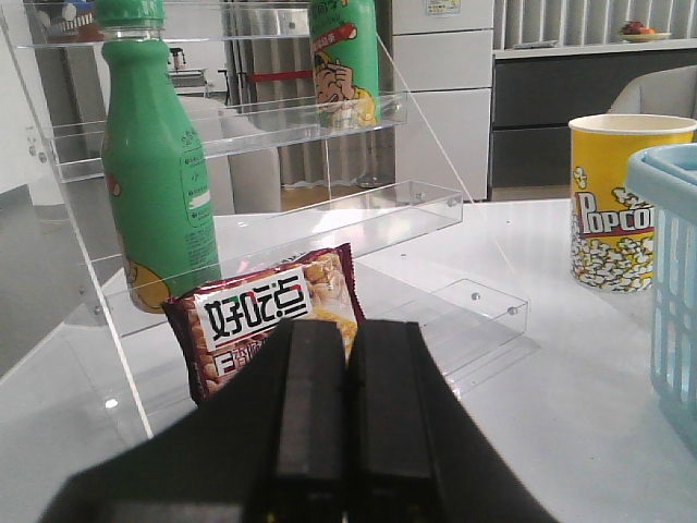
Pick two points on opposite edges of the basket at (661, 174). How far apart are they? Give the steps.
Real span ≈ 18.9 cm
Edge pixels: (661, 146), (661, 405)
Span in the image = 405 - 146 = 259 px
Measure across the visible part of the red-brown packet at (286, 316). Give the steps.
Real span ≈ 13.1 cm
Edge pixels: (182, 349), (355, 295)
Span in the image = √((355 - 182)² + (349 - 295)²) = 181 px
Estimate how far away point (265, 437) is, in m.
0.075
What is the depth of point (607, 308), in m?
0.549
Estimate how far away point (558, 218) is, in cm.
82.4
